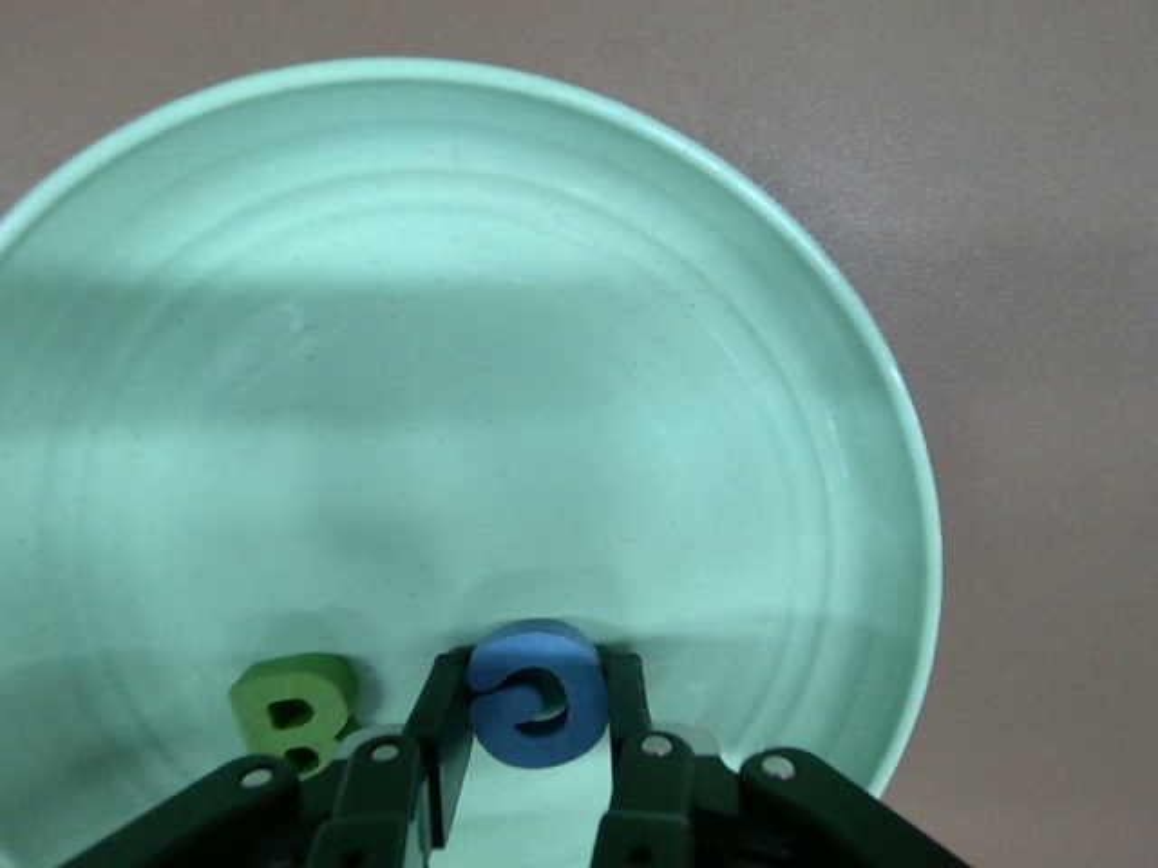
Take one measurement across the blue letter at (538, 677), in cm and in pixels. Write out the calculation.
True size ≈ 3.2 cm
Endpoints: (538, 621), (538, 767)
Size in pixels = 767 - 621 = 146 px
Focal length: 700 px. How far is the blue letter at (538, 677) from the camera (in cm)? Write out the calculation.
Depth = focal length · true size / size in pixels = 700 · 3.2 / 146 = 15.3 cm
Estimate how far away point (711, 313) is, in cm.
13.8
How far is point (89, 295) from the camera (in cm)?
12.9
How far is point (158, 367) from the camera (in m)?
0.140
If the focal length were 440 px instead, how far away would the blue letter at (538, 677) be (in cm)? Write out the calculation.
Depth = focal length · true size / size in pixels = 440 · 3.2 / 146 = 9.6 cm
